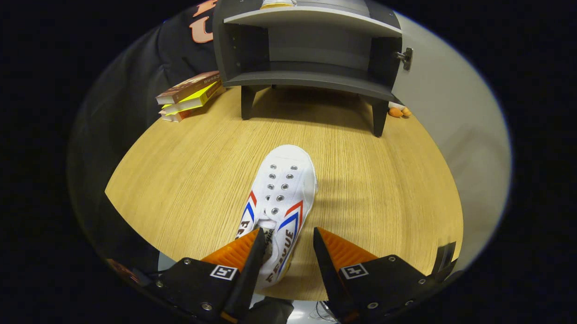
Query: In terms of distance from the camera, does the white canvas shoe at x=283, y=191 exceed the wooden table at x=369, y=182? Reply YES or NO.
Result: NO
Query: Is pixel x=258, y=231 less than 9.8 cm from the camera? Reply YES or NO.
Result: NO
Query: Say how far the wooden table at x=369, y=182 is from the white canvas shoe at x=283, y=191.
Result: about 166 mm
